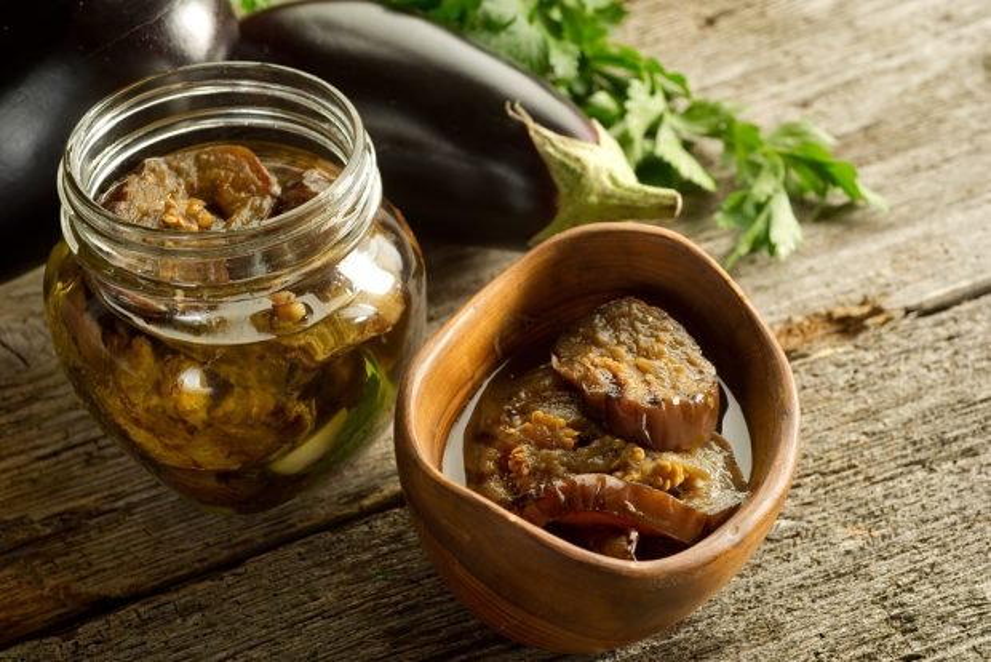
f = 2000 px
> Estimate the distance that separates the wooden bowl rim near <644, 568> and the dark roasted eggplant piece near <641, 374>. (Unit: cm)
roughly 6.0 centimetres
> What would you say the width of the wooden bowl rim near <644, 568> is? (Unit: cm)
Best guess: 8.3 centimetres.
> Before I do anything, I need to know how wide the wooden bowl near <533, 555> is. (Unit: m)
0.095 metres
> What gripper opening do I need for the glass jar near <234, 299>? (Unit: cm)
roughly 8.4 centimetres
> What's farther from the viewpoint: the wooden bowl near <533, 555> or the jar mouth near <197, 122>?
The jar mouth, it's more distant.
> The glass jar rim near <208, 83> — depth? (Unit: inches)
Roughly 18.7 inches from the viewpoint.
